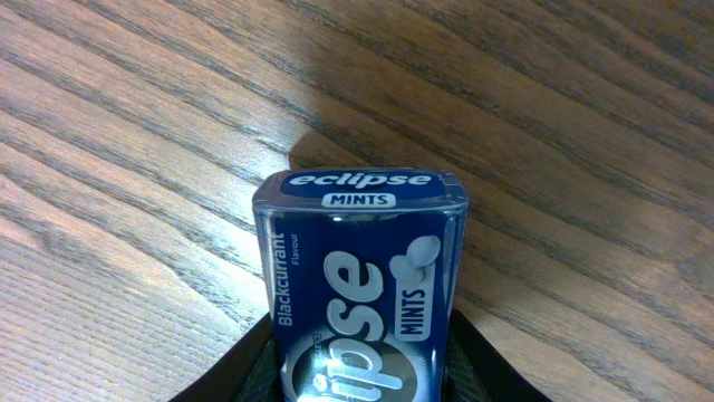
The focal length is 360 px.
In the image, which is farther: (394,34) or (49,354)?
(49,354)

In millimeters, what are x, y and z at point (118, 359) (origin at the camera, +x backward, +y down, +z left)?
(-116, 51, 78)

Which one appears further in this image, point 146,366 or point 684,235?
point 146,366

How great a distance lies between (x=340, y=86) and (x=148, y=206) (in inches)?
2.34

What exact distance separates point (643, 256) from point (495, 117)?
0.163 ft

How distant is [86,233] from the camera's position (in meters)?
0.10

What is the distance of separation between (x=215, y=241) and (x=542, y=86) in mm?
86

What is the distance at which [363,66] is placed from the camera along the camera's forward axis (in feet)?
0.25

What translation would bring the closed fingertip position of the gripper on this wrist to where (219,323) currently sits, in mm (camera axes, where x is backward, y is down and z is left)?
(-11, 2, 40)

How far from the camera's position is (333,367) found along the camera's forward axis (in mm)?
73

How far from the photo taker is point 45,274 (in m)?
0.11

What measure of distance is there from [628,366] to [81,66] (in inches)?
6.17

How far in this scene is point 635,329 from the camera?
0.09 meters

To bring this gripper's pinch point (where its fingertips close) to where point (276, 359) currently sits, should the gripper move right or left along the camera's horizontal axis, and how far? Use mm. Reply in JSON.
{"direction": "left", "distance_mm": 17}

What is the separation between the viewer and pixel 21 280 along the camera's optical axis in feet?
0.35

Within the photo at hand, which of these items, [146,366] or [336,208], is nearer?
[336,208]

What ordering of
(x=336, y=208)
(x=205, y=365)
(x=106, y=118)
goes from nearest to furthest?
(x=336, y=208) < (x=106, y=118) < (x=205, y=365)

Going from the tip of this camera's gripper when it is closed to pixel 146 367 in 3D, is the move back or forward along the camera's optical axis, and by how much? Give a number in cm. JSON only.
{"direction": "forward", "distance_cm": 2.1}

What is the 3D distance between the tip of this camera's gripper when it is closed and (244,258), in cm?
3.5

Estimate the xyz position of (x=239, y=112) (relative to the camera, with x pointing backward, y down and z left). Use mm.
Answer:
(-83, -20, 28)

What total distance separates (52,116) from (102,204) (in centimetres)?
2.4

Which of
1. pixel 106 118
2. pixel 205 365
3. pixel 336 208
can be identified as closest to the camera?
pixel 336 208

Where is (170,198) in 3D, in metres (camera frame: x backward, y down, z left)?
(-0.093, -0.001, 0.049)

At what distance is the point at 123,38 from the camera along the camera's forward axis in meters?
0.08

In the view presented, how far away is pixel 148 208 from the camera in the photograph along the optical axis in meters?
0.09

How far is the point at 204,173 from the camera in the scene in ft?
0.29

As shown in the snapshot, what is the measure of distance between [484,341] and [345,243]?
3.8 cm
